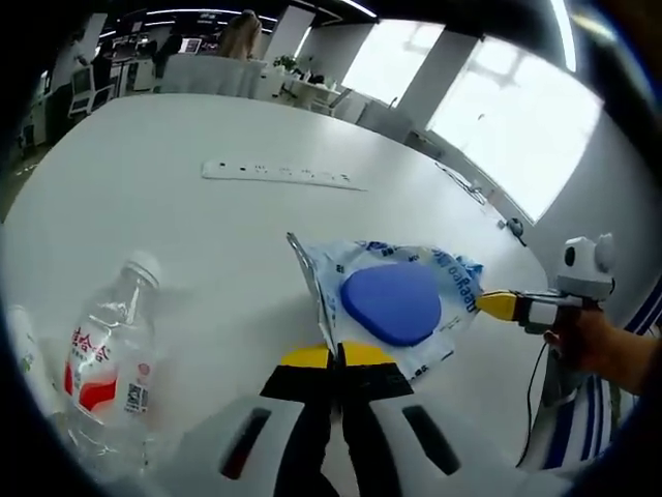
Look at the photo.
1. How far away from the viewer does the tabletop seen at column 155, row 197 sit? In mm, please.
186 mm.
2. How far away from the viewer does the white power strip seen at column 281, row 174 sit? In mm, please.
326 mm.
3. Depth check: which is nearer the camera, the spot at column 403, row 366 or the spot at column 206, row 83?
The spot at column 403, row 366.
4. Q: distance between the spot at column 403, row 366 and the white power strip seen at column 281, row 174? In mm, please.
309 mm.
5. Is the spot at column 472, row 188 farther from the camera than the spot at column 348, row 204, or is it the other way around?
The spot at column 472, row 188.
